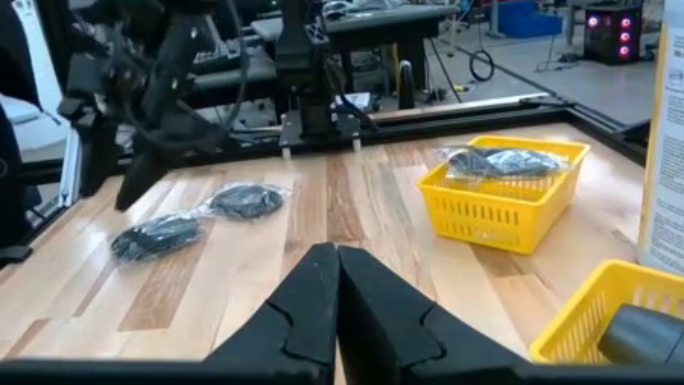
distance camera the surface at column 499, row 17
about 5582 millimetres
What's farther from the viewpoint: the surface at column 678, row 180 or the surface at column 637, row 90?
the surface at column 637, row 90
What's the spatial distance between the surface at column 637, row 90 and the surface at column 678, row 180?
about 4282 millimetres
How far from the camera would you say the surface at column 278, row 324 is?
about 68 millimetres
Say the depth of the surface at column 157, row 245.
about 522 millimetres
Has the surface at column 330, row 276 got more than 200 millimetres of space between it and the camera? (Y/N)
N
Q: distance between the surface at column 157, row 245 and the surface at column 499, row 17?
about 5759 millimetres
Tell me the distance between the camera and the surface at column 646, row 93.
about 3924 millimetres
